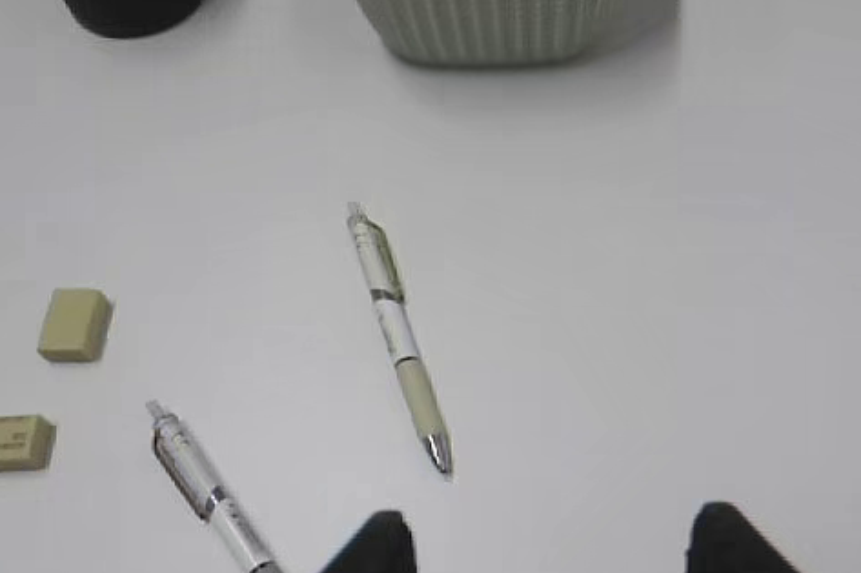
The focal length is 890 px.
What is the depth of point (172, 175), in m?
0.443
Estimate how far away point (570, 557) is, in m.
0.358
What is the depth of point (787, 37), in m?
0.477
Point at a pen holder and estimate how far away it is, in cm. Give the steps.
Position in the image: (434, 26)
Opposite edges: (375, 28), (601, 28)
Apparent size = 601 - 375 = 226 px
Real size ~ 11.4 cm
Depth = focal length * real size / apparent size = 890 * 11.4 / 226 = 44.9 cm
